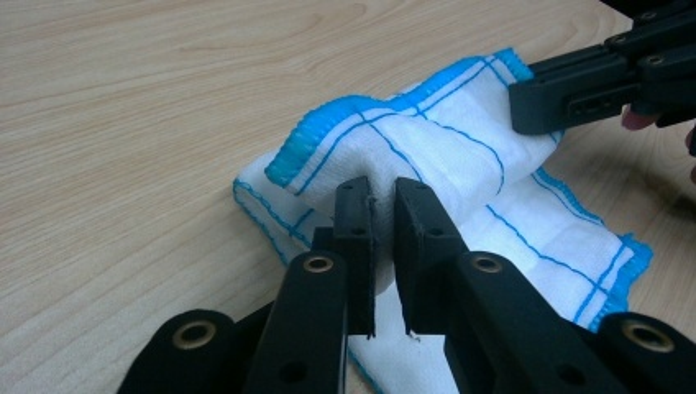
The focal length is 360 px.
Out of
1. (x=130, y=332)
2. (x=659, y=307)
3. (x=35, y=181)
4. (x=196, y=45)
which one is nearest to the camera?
(x=130, y=332)

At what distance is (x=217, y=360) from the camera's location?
2.04 inches

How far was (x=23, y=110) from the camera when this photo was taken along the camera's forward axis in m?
0.157

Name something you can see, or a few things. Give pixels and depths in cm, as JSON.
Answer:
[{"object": "white cloth", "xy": [458, 155], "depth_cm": 12.7}]

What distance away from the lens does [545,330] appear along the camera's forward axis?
0.174ft

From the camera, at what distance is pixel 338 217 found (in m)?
0.083

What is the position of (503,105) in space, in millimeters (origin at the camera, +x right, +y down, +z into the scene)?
(66, -39, 152)

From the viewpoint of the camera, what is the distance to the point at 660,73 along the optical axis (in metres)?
0.125

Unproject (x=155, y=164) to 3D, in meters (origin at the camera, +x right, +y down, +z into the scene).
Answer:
(-0.084, -0.014, 0.155)

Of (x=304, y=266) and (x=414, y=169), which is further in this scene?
(x=414, y=169)

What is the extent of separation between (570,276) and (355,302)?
0.437 ft

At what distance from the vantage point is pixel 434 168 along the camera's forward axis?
0.114 metres

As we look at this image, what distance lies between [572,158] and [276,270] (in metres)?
0.189

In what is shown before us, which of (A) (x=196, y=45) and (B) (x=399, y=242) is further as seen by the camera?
(A) (x=196, y=45)

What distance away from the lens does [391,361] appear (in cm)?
12.7

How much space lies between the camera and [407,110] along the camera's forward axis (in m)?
0.138

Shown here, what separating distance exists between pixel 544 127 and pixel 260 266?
0.130 m

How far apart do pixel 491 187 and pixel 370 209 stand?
0.070m
